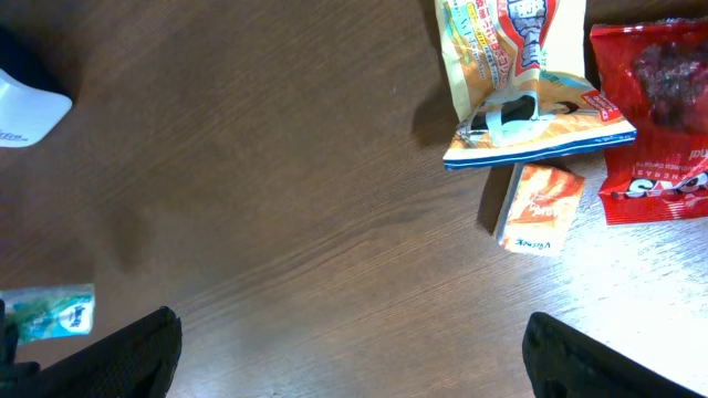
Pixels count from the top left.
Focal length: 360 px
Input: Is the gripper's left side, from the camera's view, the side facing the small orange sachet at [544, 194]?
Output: No.
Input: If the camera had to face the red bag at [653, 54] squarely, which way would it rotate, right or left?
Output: Right.
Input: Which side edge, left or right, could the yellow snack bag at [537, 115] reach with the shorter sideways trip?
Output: Right.
